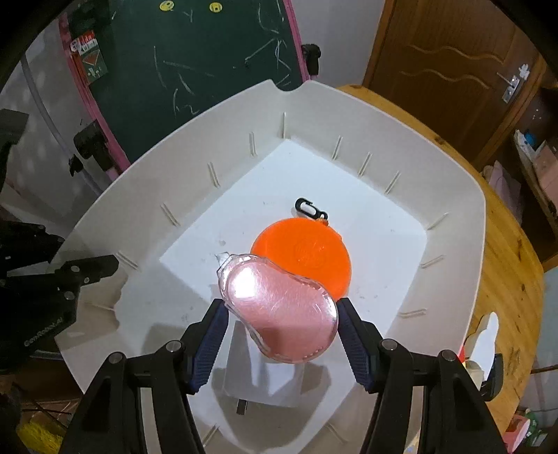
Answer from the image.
Query: Tell me the distance between the white plastic bin at (453, 195) and the white charger at (264, 384). (in centimetres) No need to be exact. Just the number.
Result: 24
Query: Next, the distance between the point at (438, 240) and the orange round case at (307, 250). (in centimetres) No need to be exact. Just the number.
Result: 15
Query: Is the orange round case at (307, 250) farther from the camera than the point at (227, 132)? Reply YES or NO.
Result: NO
Query: In terms of distance to the camera, which is greater: the black clip at (309, 207) or the white charger at (264, 384)?
Result: black clip
Query: Report the depth value at the white plastic bin at (453, 195). (in centimetres) No need to be exact. Just the number.
Result: 17
